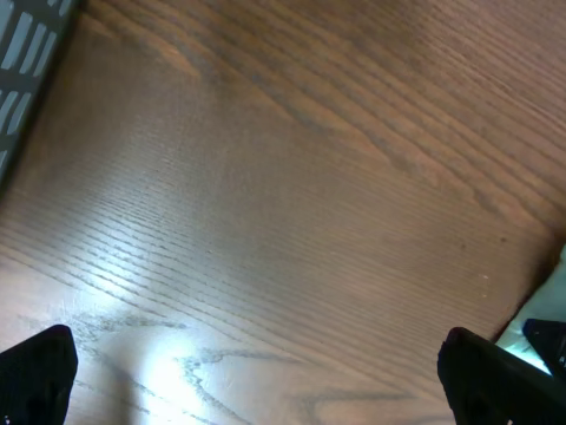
range to pixel x=478, y=168: 328mm
farther target (pixel x=548, y=360, pixel x=188, y=108): Pixel x=548, y=360
pixel x=2, y=187 distance from viewpoint: 257mm
